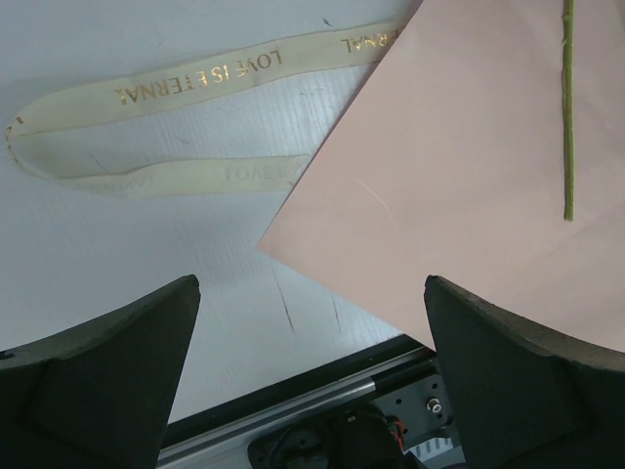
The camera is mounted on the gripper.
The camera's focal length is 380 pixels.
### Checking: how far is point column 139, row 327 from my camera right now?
The camera is 3.9 in from point column 139, row 327.

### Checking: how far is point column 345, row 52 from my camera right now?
The camera is 10.7 in from point column 345, row 52.

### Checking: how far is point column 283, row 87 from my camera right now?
The camera is 10.5 in from point column 283, row 87.

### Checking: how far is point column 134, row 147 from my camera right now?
The camera is 9.9 in from point column 134, row 147.

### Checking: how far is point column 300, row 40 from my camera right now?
The camera is 10.3 in from point column 300, row 40.

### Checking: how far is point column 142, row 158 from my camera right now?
The camera is 10.1 in from point column 142, row 158.

